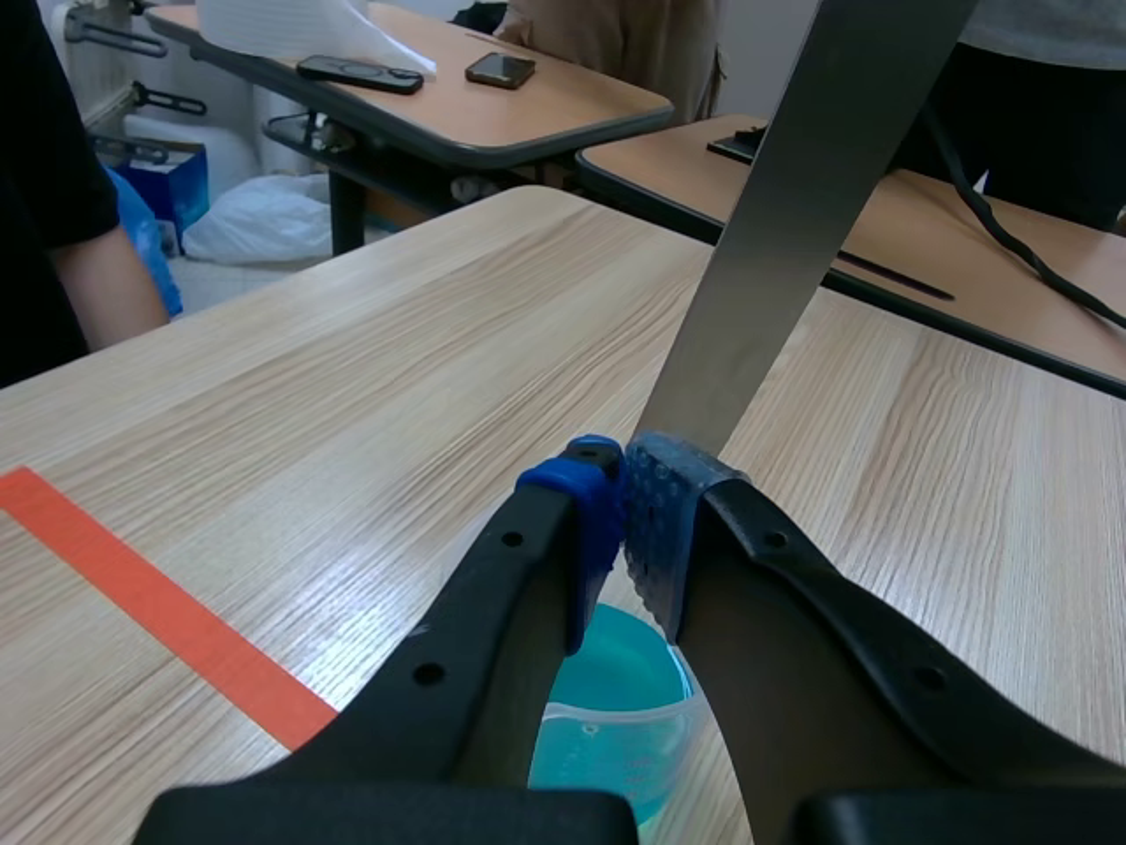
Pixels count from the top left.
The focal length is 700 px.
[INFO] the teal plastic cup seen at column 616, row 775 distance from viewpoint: 19.3 cm.
